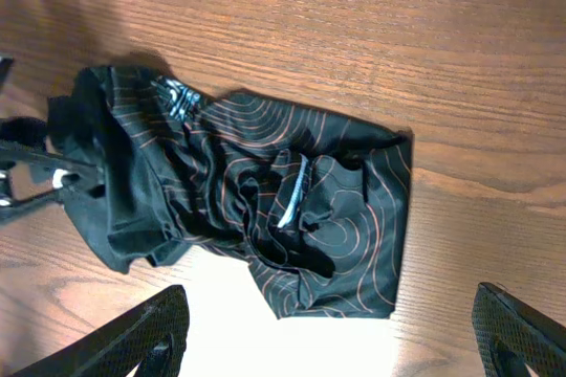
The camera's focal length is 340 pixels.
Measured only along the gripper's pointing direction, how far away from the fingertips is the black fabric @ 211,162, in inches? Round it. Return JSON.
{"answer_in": 9}
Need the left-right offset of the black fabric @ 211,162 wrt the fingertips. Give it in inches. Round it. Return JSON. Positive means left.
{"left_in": 5}
